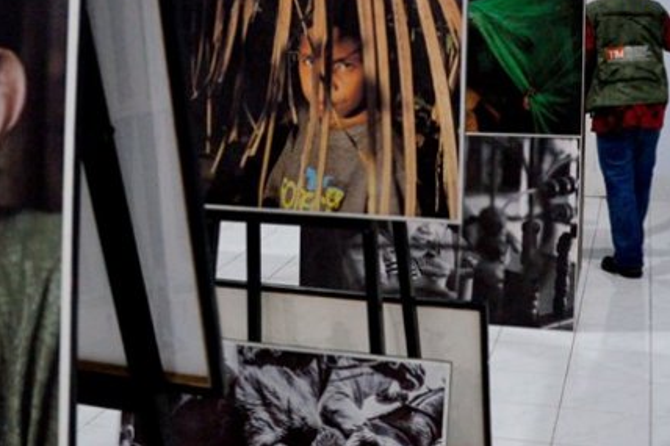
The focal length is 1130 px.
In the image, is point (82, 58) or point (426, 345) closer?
point (82, 58)

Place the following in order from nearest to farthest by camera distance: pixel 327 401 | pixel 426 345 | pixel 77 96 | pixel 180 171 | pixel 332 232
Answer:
pixel 77 96, pixel 180 171, pixel 327 401, pixel 426 345, pixel 332 232

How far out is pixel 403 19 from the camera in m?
2.92

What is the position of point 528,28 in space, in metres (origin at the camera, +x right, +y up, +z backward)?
(0.80, 0.81, -4.75)

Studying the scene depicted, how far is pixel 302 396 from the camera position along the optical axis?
2601mm

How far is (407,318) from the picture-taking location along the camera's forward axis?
3.16 meters

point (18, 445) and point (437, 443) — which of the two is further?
point (437, 443)

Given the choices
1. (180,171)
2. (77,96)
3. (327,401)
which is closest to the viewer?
(77,96)

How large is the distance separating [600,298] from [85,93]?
4.11 m

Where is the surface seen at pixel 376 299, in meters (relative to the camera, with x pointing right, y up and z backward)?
(0.11, -0.20, -3.02)

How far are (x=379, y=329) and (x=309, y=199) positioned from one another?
398mm

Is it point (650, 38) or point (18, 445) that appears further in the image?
point (650, 38)

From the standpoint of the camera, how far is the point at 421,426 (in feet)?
8.59

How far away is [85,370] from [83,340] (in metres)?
0.05

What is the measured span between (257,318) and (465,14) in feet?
3.18

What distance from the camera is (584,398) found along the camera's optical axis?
4024mm

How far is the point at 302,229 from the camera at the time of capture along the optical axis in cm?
463

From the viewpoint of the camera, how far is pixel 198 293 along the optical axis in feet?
5.84

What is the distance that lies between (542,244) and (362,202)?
6.54 feet

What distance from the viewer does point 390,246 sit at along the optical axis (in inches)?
187

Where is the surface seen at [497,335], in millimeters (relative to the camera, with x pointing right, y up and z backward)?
(652, -454, -4711)

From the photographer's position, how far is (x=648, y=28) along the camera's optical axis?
17.2 feet

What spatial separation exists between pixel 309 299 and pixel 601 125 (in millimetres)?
2533
